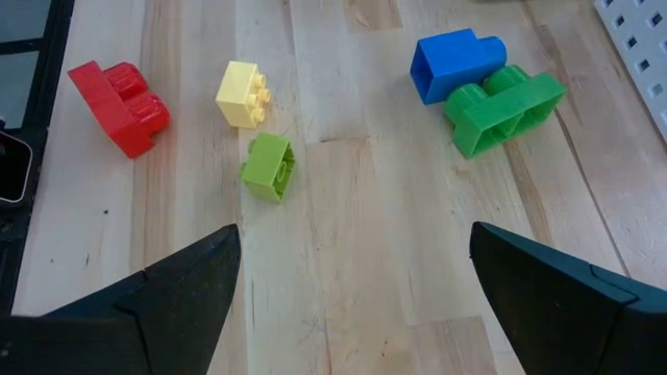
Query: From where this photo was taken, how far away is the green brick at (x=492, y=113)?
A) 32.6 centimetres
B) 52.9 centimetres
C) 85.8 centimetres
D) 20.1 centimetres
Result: D
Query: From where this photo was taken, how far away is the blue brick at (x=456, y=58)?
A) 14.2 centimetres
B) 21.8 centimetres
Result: B
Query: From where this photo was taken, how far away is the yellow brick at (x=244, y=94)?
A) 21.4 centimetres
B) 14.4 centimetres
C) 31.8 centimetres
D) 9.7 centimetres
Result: A
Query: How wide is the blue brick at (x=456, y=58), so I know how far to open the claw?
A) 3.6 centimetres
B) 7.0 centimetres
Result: A
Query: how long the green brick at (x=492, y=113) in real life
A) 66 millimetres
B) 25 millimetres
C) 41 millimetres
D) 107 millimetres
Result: A
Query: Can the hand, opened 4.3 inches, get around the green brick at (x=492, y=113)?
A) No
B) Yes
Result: B
